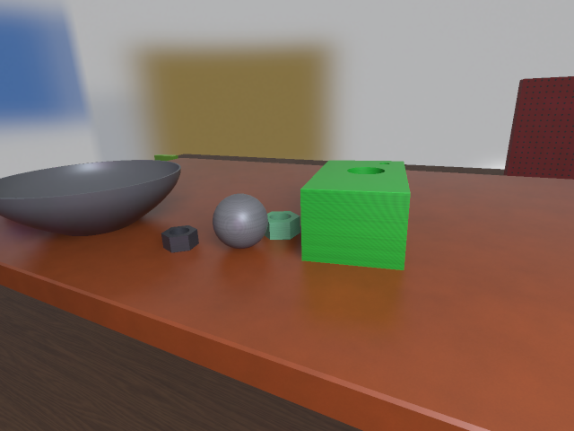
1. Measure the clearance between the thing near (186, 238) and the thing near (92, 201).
4.5 cm
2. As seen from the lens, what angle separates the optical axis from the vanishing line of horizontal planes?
19 deg
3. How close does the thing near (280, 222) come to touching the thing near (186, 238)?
7.1 cm
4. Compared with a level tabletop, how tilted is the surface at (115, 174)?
55 deg
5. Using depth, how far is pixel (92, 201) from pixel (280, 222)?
18.9 cm
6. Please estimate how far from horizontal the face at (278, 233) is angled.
90 deg
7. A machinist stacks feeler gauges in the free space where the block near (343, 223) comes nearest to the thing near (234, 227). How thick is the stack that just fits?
4.1 cm
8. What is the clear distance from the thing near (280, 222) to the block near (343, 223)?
1.9 cm
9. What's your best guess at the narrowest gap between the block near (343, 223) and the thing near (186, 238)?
11.9 cm
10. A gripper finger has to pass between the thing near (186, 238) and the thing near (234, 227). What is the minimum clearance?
2.4 cm
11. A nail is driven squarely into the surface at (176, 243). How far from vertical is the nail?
90 deg
